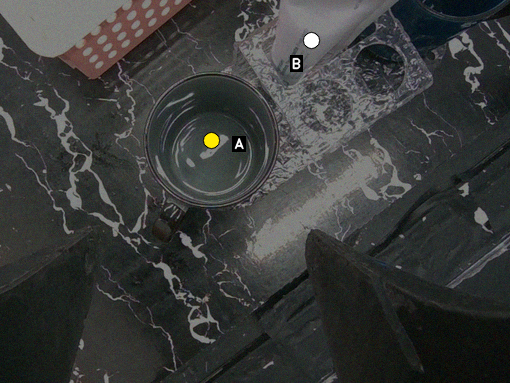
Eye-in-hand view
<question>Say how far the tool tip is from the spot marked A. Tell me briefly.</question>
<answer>About 7 inches straight-line.</answer>
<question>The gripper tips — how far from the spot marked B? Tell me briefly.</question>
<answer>Something like 5 inches.</answer>
